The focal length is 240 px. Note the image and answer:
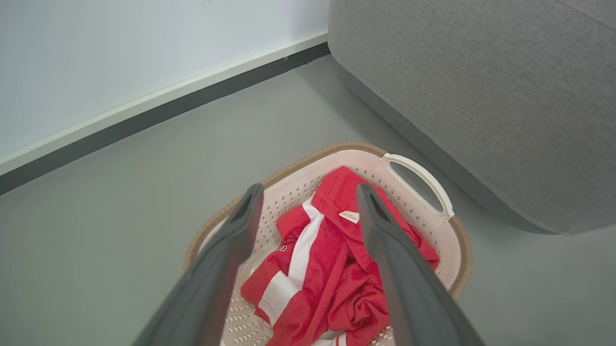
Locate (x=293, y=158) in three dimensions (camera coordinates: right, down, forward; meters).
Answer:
(-0.034, -0.049, 0.488)

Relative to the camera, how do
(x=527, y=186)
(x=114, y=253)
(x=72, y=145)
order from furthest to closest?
(x=72, y=145), (x=114, y=253), (x=527, y=186)

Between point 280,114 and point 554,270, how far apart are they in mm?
622

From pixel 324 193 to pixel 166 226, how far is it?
0.297 m

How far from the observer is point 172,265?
0.380 m

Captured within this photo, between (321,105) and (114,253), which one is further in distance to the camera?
(321,105)

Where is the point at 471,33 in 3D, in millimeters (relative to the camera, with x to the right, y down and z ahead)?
(199, -183, 275)

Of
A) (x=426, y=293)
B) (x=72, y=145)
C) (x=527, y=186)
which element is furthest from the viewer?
(x=72, y=145)

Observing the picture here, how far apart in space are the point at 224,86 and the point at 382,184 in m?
0.438

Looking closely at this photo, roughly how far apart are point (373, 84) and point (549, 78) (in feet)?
0.827

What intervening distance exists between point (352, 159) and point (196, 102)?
1.345 feet

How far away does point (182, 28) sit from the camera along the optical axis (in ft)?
1.380

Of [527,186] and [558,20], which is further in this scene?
[527,186]

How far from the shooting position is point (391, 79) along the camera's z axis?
395 mm

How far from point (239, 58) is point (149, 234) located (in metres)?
0.417

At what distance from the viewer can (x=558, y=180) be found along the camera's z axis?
0.884 ft

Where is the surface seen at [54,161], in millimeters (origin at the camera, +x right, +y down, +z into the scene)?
(-520, -42, 441)

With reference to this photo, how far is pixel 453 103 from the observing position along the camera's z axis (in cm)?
33.0

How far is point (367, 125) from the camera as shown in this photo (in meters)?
0.537

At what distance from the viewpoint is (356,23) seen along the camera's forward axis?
39.7 centimetres

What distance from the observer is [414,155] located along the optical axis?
48.9 centimetres

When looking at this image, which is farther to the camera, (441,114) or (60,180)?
(60,180)

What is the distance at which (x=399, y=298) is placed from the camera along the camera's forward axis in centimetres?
6.7
